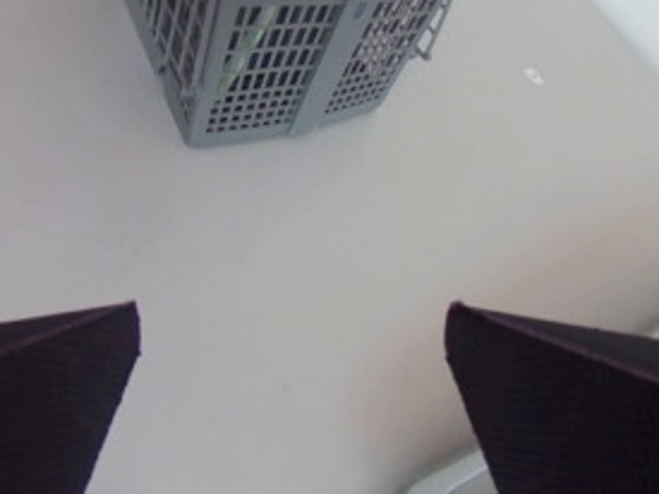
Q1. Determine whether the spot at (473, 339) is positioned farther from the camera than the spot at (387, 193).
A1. no

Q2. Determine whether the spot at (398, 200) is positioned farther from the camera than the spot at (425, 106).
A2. no

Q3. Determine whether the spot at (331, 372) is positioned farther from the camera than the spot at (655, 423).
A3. yes

